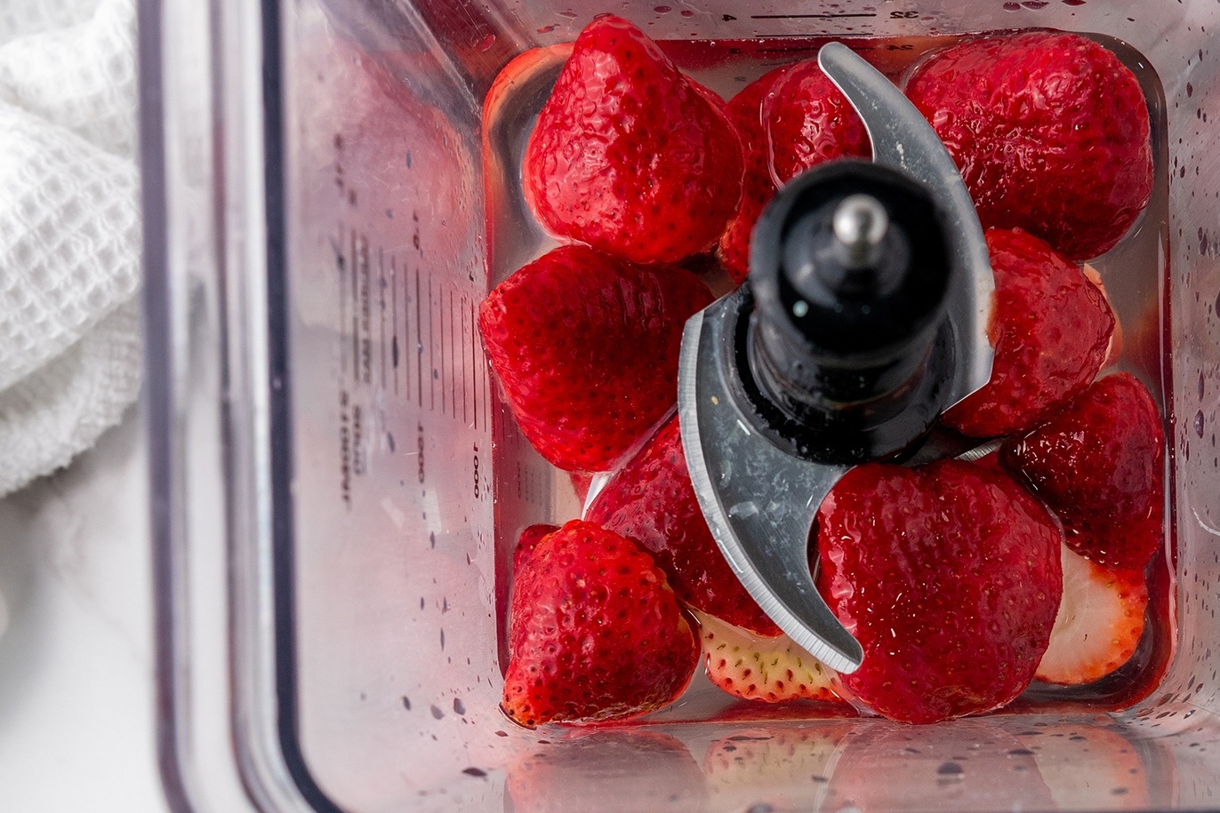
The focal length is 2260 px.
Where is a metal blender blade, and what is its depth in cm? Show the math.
Location: (776, 472)
Opposite edges: (747, 592), (920, 112)
Apparent span = sqrt((920 - 747)**2 + (592 - 112)**2) = 510 px
Real span ~ 9.0 cm
Depth = focal length * real span / apparent span = 2260 * 9.0 / 510 = 39.9 cm
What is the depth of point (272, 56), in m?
0.35
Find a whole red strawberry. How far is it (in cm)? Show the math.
Location: (939, 587)
Opposite edges: (908, 470), (968, 712)
Apparent span = sqrt((968 - 908)**2 + (712 - 470)**2) = 249 px
Real span ~ 4.3 cm
Depth = focal length * real span / apparent span = 2260 * 4.3 / 249 = 39.0 cm
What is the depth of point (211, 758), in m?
0.34
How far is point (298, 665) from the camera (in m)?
0.35
